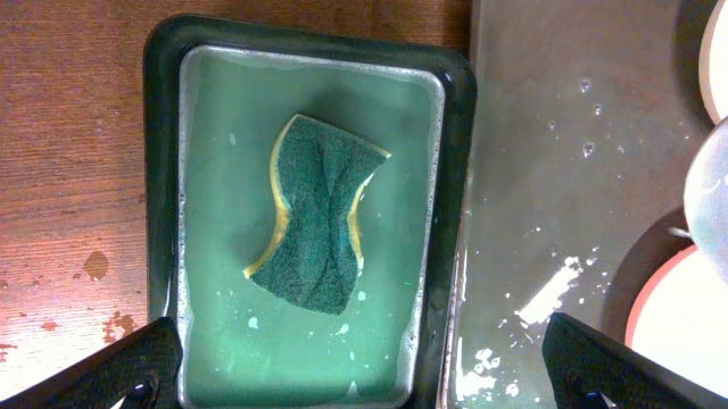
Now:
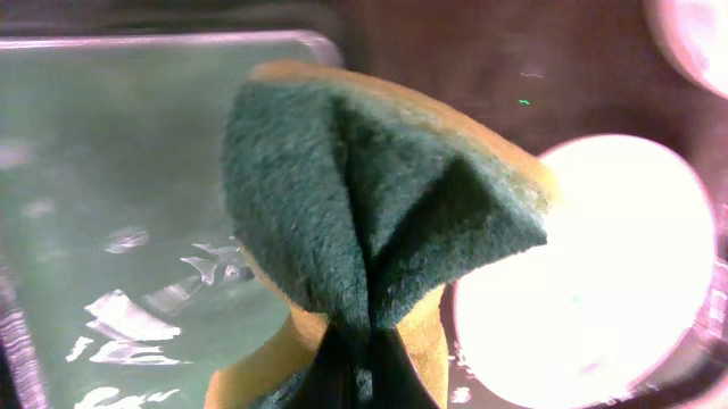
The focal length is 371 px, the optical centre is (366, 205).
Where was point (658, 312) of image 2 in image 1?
[675, 331]
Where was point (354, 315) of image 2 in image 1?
moved
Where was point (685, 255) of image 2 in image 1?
[704, 285]
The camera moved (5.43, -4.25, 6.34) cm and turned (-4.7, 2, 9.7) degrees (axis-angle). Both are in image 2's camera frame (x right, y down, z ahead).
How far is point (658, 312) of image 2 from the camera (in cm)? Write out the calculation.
Same point in image 1: (675, 331)
Lens distortion: small
With the camera's turn undone = (675, 331) rotated by (4.7, -2, -9.7) degrees = (662, 245)
Disparity in y = 245 − 312 = -67 px
Pixels from centre = 245 − 205 = 40 px
Depth = (focal length × move down − pixels from centre × move ahead) ÷ disparity = (371 × (-4.25) − 40 × 6.34) ÷ (-67) = (-1576.75 − 253.6) ÷ (-67) = -1830.35 ÷ (-67) = 27.3 cm
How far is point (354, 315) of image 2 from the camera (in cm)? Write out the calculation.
Same point in image 1: it moved, so can't triangulate
Depth by eye ≈ 8.5 cm
